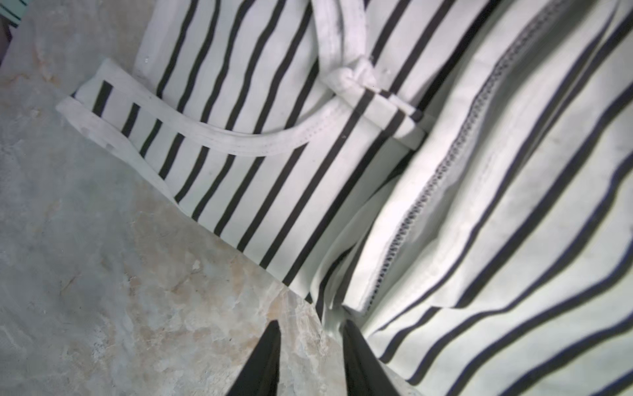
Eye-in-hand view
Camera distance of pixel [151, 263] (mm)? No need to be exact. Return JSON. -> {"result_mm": 172}
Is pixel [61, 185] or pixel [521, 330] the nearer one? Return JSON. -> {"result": "pixel [521, 330]"}
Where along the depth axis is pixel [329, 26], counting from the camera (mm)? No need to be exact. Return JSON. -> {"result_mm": 122}
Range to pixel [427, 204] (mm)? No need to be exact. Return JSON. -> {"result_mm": 109}
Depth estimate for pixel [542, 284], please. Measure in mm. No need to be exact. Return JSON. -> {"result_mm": 101}
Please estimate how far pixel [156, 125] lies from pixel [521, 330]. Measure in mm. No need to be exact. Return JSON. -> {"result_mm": 244}
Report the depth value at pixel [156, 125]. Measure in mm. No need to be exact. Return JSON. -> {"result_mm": 154}
